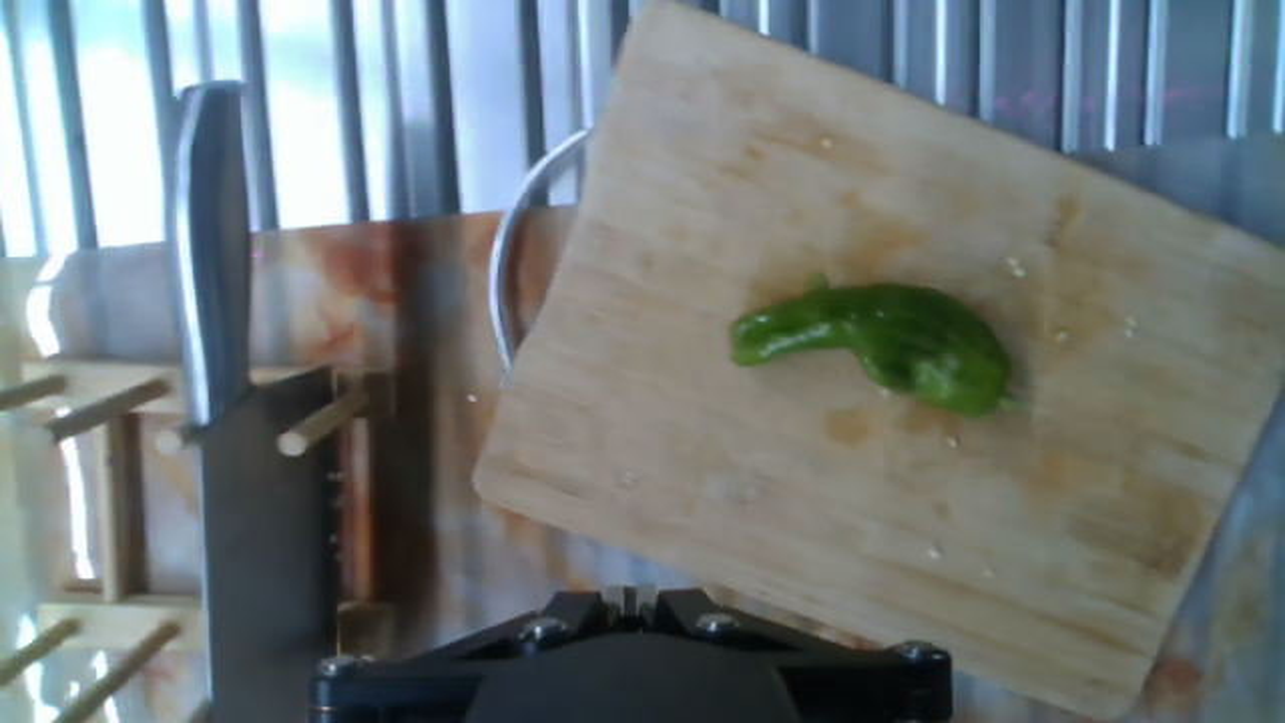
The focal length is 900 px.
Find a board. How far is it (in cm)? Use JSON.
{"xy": [996, 535], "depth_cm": 42.6}
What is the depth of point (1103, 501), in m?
0.426
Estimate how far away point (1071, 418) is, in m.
0.418
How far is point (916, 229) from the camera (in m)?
0.401
